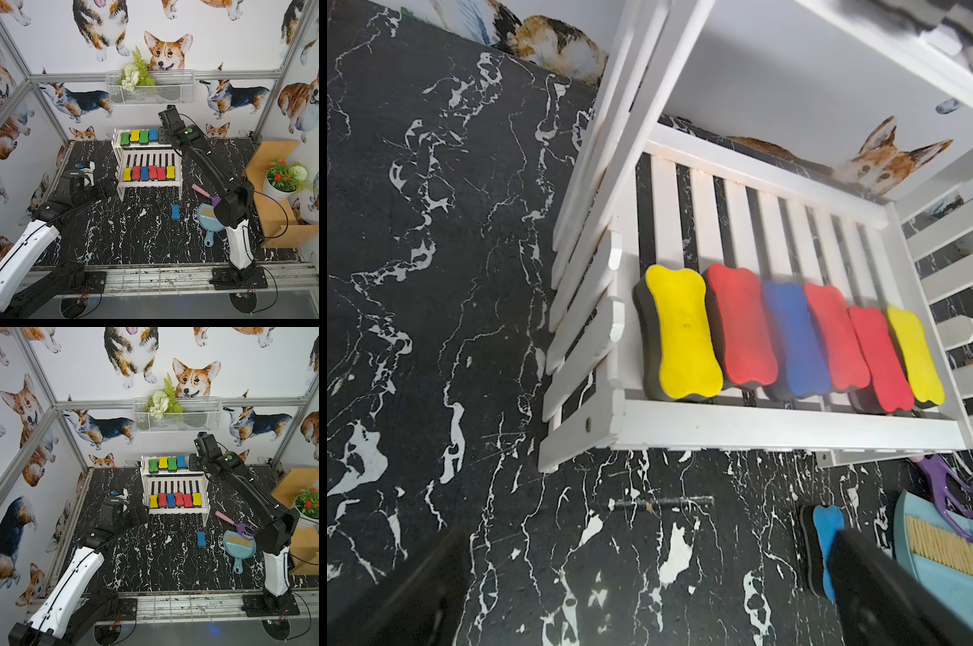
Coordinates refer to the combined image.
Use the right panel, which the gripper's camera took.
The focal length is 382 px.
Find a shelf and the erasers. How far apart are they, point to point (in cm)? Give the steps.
Shelf: at (768, 423), depth ≈ 21.2 cm
Erasers: at (796, 339), depth ≈ 23.1 cm
Difference across the image ≈ 4.9 cm
Depth difference = 23.1 - 21.2 = 1.9 cm
Distance = √(difference across the image² + depth difference²) = √(4.9² + 1.9²) = 5.3 cm
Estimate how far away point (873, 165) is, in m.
0.64
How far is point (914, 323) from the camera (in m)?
0.30
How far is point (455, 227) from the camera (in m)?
0.33
